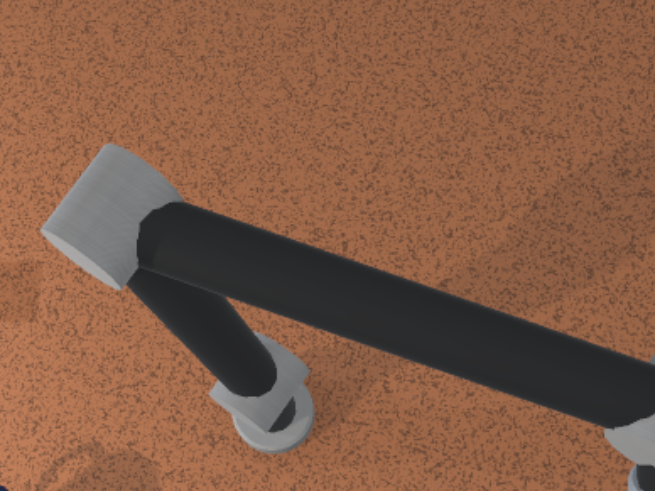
Let me know the depth of the point at <444, 174>. A rough figure will do.
4 feet
Looking at this photo, what's the depth of the point at <419, 385>?
[A] 3 feet
[B] 4 feet
[C] 5 feet
[D] 2 feet
B
Can you tell how far the point at <265, 191> is from the camera?
[A] 3 feet
[B] 4 feet
B
In terms of distance to the camera, which is greater: the point at <135, 140> or the point at <309, 417>?
[A] the point at <135, 140>
[B] the point at <309, 417>
A
What's the distance from my viewpoint to the point at <581, 86>?
[A] 2 feet
[B] 4 feet
B
Is the point at <606, 388> more distant from the camera than 1 foot?
[A] Yes
[B] No
A
What's the as-the-crow-flies distance from the point at <419, 385> to the point at <265, 191>?
[A] 1 foot
[B] 2 feet
A
Calculate the distance from the point at <581, 86> to the point at <606, 388>. A rough figure will do.
2 feet
